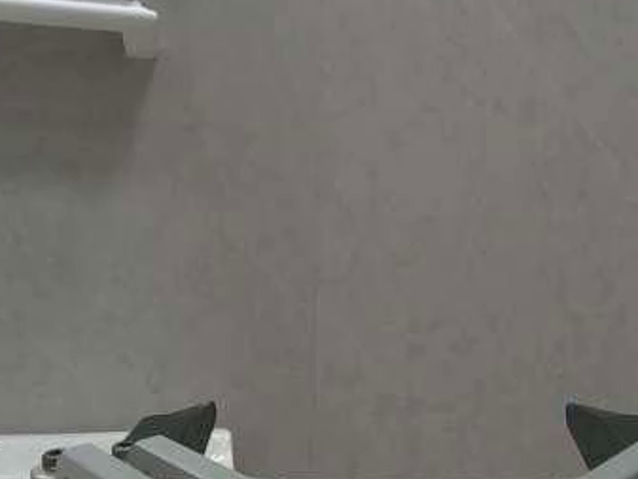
Can you tell how far the surface at <364, 158> is from the camera?

78.3 cm from the camera.

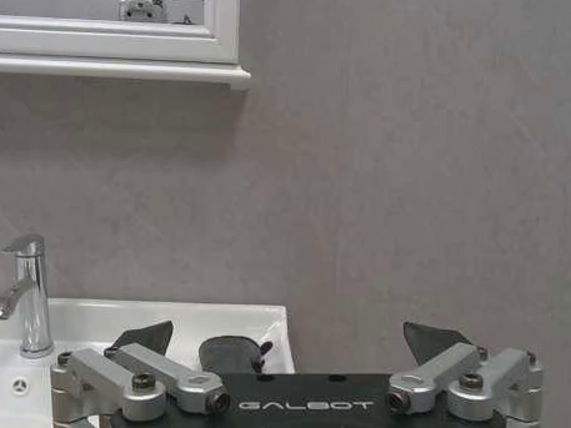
Can you tell how far the surface at <346, 247> is from the camera?

86.7 cm from the camera.

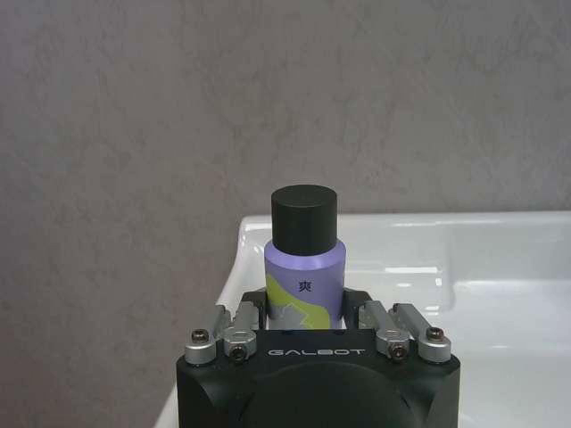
Can you tell how far the surface at <547, 336> is from the camera?

30.0 cm from the camera.

